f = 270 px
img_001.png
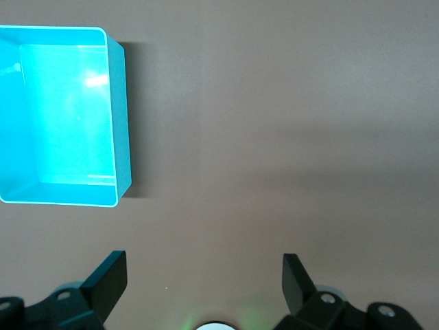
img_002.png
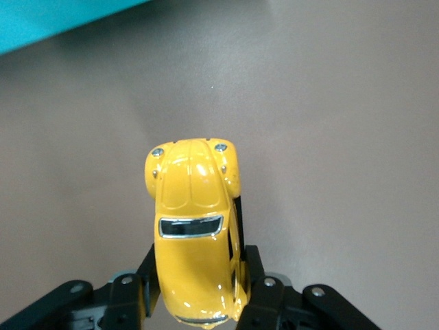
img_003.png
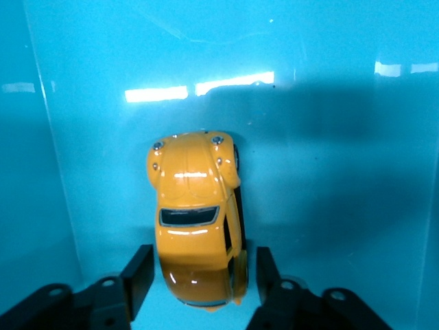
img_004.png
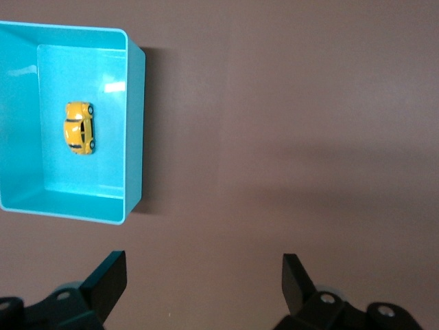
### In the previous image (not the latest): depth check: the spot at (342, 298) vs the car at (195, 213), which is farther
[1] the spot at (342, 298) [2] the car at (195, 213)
2

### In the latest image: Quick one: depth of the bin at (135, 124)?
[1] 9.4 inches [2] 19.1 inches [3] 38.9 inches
2

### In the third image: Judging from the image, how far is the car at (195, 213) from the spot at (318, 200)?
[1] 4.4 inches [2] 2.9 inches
2

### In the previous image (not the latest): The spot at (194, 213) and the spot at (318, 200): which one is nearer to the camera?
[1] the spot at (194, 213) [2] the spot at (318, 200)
1

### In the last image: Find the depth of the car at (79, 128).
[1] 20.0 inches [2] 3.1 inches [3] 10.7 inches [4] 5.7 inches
1

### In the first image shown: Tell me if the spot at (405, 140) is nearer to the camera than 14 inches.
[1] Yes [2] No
2

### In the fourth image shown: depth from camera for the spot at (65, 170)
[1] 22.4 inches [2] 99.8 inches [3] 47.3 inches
1

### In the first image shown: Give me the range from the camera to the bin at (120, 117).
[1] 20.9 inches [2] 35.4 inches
1

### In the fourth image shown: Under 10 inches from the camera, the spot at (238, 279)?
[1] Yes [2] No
2

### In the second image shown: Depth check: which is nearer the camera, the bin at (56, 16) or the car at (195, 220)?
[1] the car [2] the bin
1

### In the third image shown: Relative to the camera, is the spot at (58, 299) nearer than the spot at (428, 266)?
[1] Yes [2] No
1

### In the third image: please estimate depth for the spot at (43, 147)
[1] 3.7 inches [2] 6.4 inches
2

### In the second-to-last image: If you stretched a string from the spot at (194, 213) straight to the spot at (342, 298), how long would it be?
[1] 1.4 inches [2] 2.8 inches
2

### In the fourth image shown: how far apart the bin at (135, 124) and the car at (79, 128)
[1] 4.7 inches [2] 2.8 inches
1

